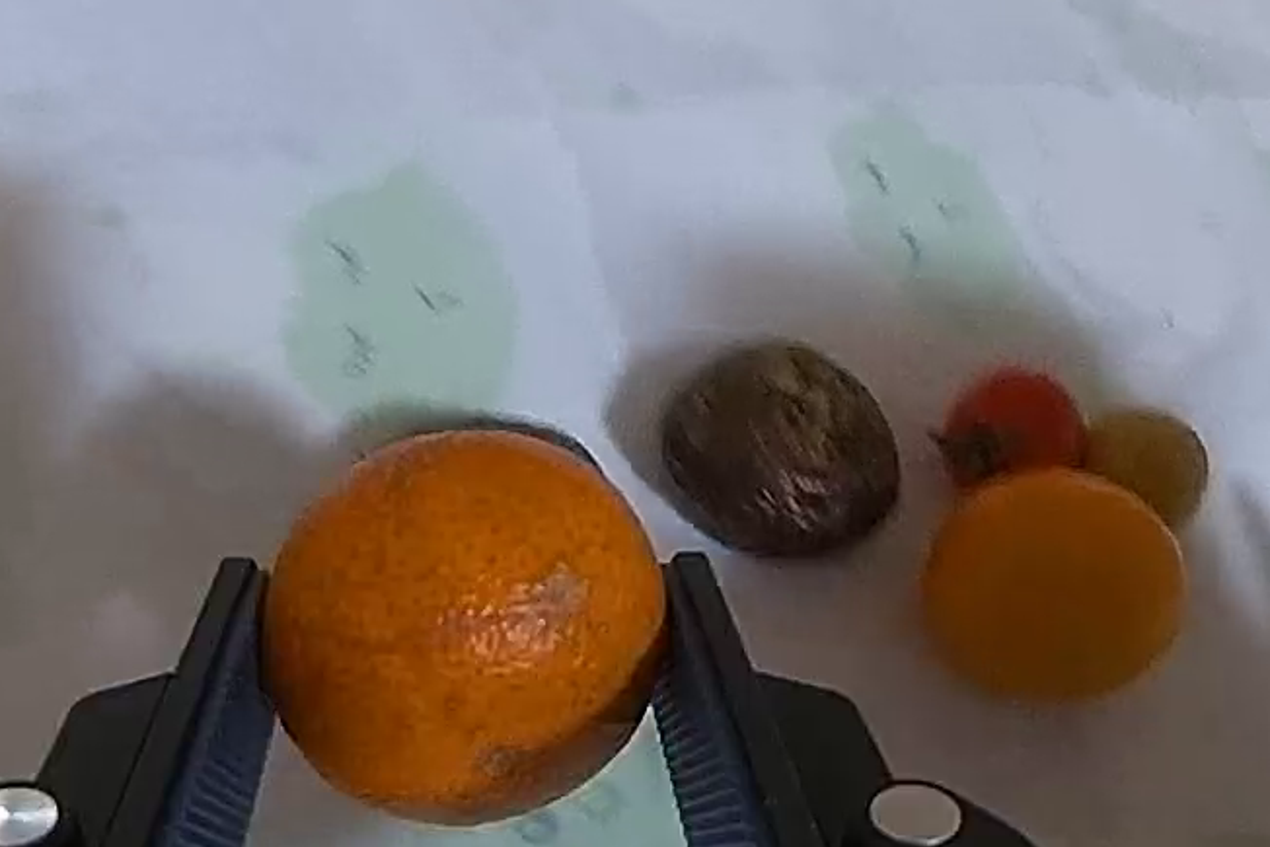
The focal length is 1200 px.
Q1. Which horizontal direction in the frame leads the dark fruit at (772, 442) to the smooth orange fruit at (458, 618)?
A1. Left.

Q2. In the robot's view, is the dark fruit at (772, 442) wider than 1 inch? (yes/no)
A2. Yes.

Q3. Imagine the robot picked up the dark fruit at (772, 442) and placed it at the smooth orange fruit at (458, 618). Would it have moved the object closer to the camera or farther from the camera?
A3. Closer.

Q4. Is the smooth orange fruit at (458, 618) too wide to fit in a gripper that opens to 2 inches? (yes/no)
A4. No.

